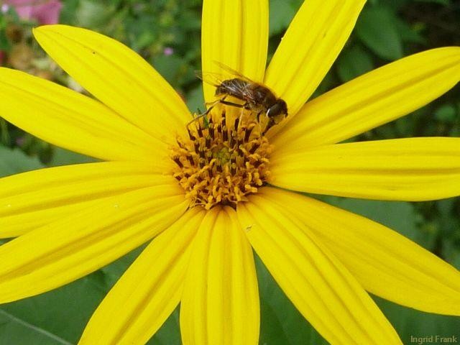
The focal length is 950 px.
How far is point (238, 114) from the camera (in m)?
0.156
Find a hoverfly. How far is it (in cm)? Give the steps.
Location: (246, 95)
Edges: (197, 72), (287, 114)
Size in the image = √((287 - 197)² + (114 - 72)²) = 99 px
Actual size ≈ 1.5 cm
Distance from the camera = focal length · actual size / size in the image = 950 · 1.5 / 99 = 14.4 cm
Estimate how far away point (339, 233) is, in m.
0.135
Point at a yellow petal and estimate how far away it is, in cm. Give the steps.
Location: (117, 78)
Edges: (41, 26), (183, 127)
Size in the image = √((183 - 41)² + (127 - 26)²) = 174 px
Actual size ≈ 2.7 cm
Distance from the camera = focal length · actual size / size in the image = 950 · 2.7 / 174 = 14.7 cm
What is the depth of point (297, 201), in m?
0.140
